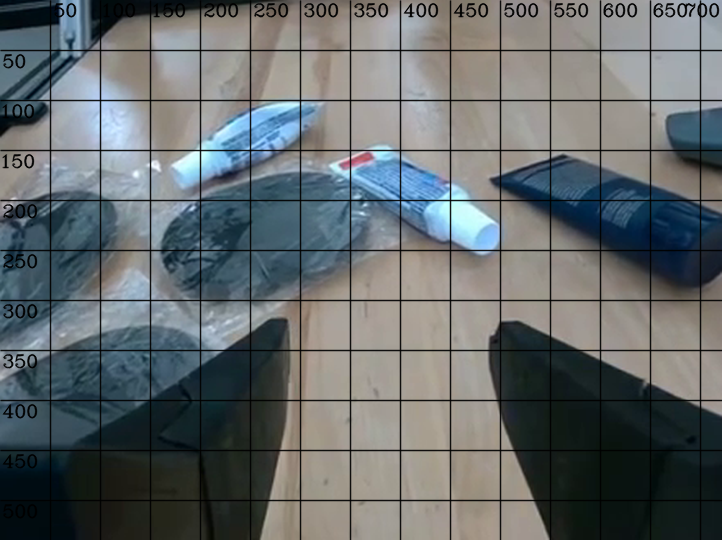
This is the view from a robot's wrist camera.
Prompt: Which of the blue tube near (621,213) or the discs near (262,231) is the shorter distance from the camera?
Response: Comparing the blue tube near (621,213) and the discs near (262,231), the smaller distance from the camera belongs to the blue tube.

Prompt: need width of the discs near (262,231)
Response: In reality, the discs near (262,231) is 9.8 cm wide.

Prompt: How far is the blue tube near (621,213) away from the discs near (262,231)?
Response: Taking depth into account, the blue tube near (621,213) and the discs near (262,231) are 15.0 cm apart.

